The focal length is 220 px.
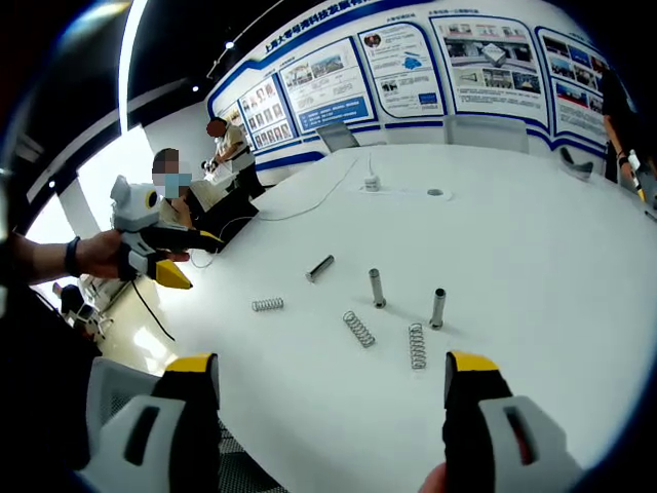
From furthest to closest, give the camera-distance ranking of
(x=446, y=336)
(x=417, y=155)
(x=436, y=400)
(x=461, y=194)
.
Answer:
(x=417, y=155) > (x=461, y=194) > (x=446, y=336) > (x=436, y=400)

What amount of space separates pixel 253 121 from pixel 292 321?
372.8 centimetres

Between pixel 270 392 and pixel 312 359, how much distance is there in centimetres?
6.6

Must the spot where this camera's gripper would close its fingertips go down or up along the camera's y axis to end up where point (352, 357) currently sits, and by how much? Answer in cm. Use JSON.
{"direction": "down", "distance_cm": 5.4}

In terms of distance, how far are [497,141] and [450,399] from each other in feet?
3.510

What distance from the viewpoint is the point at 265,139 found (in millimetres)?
3054

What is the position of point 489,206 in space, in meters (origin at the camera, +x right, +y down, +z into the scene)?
(0.332, -0.101, 0.363)

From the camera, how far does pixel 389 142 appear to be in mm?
2057

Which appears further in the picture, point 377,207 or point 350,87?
point 350,87

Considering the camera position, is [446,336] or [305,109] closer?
[446,336]

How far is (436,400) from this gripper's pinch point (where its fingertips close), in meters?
0.126

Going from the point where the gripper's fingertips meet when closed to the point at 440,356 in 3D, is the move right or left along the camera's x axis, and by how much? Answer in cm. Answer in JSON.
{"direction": "right", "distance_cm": 11.0}

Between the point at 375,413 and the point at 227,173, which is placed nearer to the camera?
the point at 375,413

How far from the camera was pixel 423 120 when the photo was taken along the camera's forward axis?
1672 mm

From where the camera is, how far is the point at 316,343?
0.250m

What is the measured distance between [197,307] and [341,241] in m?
0.327

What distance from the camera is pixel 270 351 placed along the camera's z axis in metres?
0.255

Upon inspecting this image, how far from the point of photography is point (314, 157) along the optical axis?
2792 millimetres

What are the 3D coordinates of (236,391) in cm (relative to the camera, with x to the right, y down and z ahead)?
(-12.2, 17.4, 21.3)

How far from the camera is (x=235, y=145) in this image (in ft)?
6.523

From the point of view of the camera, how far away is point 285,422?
0.174m

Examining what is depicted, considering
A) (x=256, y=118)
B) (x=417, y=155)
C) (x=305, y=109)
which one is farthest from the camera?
(x=256, y=118)

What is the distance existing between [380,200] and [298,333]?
0.367 metres

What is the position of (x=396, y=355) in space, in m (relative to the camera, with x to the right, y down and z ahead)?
(0.069, 0.110, 0.208)

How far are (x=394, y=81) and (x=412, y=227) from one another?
6.689 ft

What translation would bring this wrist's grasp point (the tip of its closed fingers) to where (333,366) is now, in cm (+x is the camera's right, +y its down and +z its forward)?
(-0.4, 6.4, 9.4)

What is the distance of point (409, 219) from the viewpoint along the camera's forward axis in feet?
1.336
